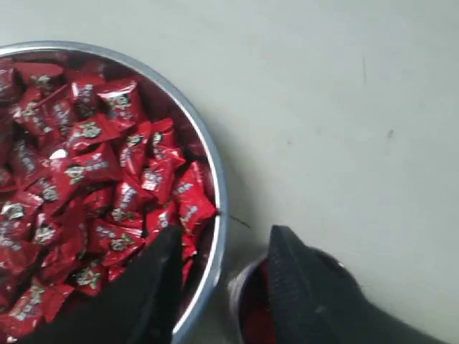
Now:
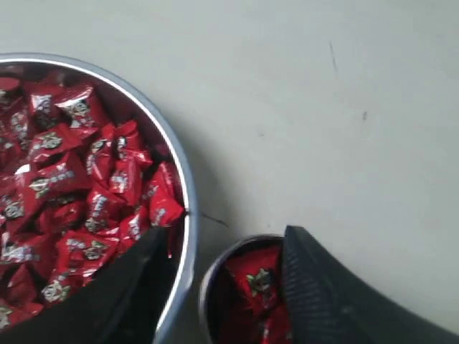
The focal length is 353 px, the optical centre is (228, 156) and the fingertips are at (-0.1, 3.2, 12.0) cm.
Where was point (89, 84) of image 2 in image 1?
[133, 80]
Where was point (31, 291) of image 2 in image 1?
[63, 273]
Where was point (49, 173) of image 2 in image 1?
[84, 161]
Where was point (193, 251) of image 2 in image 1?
[221, 251]
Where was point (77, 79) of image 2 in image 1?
[118, 72]
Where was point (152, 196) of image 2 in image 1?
[183, 192]
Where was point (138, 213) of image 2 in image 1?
[167, 208]
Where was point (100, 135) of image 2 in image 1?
[136, 129]
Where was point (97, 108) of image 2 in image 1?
[137, 103]
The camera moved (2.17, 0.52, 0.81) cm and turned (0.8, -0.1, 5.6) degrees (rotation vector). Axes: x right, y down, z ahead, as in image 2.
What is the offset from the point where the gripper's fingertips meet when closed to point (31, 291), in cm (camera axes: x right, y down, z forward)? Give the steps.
In image 1: (63, 273)
Lens distortion: small
Without the rotation = (63, 273) rotated by (-0.8, 0.1, -5.6) degrees = (75, 294)
Disparity in x = 75 − 31 = 44 px
Pixels from centre = 75 − 228 = -153 px
Depth = (focal length × move right − pixels from centre × move ahead) / disparity = (353 × 2.17 − (-153) × 0.81) / 44 = (766.01 − (-123.93)) / 44 = 889.94 / 44 = 20.2 cm
Right of the camera ≈ -11.1 cm
Down from the camera ≈ 7.6 cm
From the fingertips = (right, down, depth) − fingertips = (-11.1, 7.6, 20.2) − (-0.1, 3.2, 12.0) = (-11.0, 4.4, 8.2) cm
Is that point where the fingertips would close? no
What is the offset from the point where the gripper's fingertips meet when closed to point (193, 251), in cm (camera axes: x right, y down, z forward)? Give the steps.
In image 1: (221, 251)
Lens distortion: small
Without the rotation = (221, 251) rotated by (-0.8, 0.1, -5.6) degrees = (231, 256)
Disparity in x = 231 − 193 = 38 px
Pixels from centre = 231 − 228 = 3 px
Depth = (focal length × move right − pixels from centre × move ahead) / disparity = (353 × 2.17 − 3 × 0.81) / 38 = (766.01 − 2.43) / 38 = 763.58 / 38 = 20.1 cm
Right of the camera = (x − centre x) × depth / focal length = (193 − 228) × 20.1 / 353 = -2.0 cm
Down from the camera = (y − centre y) × depth / focal length = (251 − 156) × 20.1 / 353 = 5.4 cm
From the fingertips = (right, down, depth) − fingertips = (-2.0, 5.4, 20.1) − (-0.1, 3.2, 12.0) = (-1.9, 2.2, 8.1) cm
Is that point where the fingertips would close? no
